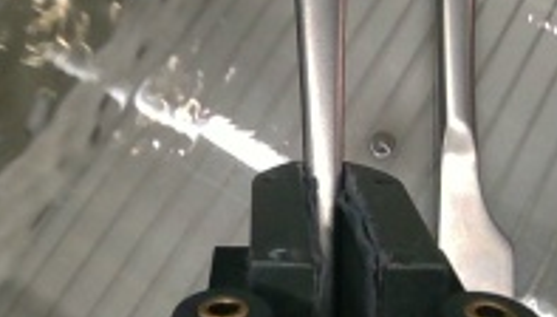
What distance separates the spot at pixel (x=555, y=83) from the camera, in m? 0.194 meters.
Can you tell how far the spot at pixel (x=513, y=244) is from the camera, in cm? 17.6 centimeters.
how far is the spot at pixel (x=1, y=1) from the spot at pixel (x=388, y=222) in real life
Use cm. 10.7 centimeters.
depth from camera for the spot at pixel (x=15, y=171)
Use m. 0.163 meters.
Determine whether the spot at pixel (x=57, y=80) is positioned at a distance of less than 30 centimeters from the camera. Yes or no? Yes.
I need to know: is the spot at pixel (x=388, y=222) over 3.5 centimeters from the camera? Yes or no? Yes.
